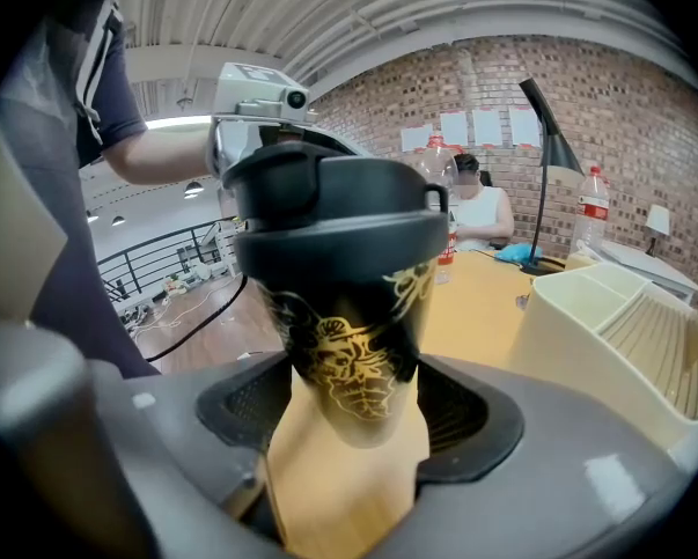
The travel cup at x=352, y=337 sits 5.8cm from the camera.
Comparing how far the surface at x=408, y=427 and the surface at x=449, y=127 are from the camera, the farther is the surface at x=449, y=127.
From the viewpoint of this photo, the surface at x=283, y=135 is 12.4cm away.
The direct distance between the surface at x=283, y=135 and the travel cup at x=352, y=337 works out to 17.4cm.
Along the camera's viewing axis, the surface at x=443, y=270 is 35.2cm out.
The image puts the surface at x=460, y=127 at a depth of 92.3cm.
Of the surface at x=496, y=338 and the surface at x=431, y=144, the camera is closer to the surface at x=496, y=338.
